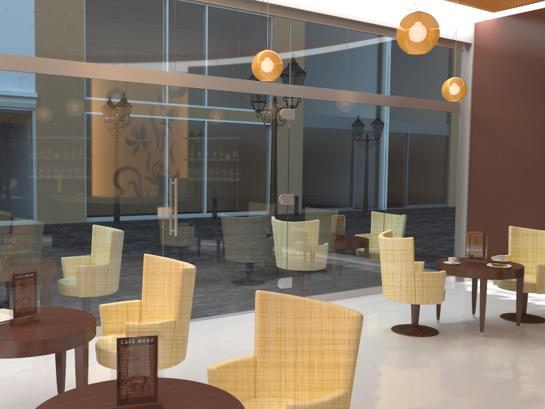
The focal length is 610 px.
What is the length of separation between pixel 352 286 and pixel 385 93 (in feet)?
8.42

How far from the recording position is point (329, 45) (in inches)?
296

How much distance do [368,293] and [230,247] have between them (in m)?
2.30

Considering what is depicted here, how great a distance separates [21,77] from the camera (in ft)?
17.7

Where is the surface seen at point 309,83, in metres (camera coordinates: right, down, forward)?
(0.44, -1.45, 7.36)

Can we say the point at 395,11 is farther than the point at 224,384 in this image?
Yes

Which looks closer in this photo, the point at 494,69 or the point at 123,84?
the point at 123,84

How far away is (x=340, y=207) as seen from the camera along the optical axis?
777 centimetres

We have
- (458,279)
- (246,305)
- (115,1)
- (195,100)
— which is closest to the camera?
(115,1)

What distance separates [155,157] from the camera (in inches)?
244

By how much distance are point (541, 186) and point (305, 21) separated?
3845mm

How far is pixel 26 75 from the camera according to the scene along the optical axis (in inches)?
213

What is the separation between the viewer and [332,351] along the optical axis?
10.1ft

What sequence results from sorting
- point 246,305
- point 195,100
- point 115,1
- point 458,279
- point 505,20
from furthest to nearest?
point 458,279, point 505,20, point 246,305, point 195,100, point 115,1

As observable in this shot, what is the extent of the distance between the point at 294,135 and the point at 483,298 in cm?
276

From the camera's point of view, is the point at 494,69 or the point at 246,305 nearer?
the point at 246,305

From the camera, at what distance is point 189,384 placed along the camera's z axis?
9.17 ft

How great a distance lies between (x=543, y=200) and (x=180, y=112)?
197 inches

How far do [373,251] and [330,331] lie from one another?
5170 mm

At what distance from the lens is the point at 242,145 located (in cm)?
683

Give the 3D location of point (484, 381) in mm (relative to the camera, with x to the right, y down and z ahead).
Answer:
(1686, 1405, 4941)

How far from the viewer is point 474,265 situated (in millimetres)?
6476

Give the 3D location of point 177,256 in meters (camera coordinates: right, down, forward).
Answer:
(-1.00, 0.55, 6.43)
